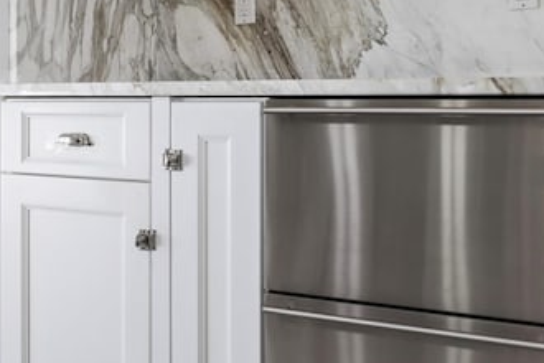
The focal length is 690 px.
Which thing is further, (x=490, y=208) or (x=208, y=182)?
(x=208, y=182)

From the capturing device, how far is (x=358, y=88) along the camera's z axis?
4.09 feet

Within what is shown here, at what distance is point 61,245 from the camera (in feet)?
5.53

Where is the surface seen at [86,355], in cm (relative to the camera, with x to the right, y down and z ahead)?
(-43, 40, 166)

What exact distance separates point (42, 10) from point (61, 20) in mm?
75

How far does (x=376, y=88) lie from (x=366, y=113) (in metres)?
0.05

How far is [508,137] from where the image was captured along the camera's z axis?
112 centimetres

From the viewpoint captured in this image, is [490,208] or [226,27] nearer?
[490,208]

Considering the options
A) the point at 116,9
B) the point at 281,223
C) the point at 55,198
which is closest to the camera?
the point at 281,223

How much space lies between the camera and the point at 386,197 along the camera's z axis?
1237 millimetres

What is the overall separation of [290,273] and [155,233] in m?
0.35

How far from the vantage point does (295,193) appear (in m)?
1.34

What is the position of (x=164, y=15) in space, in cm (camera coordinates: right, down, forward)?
(-36, -55, 229)

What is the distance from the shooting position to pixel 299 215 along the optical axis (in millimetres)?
1341

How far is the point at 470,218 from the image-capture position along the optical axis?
1168mm

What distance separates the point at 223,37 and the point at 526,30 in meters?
0.95

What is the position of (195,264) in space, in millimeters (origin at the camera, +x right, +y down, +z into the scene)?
(-160, 174, 1492)

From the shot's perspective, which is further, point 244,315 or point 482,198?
point 244,315

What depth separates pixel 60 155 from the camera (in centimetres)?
167

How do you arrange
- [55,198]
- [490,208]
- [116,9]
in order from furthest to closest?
[116,9], [55,198], [490,208]

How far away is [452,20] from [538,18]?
226mm

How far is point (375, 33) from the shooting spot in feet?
6.37

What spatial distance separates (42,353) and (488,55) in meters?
1.36
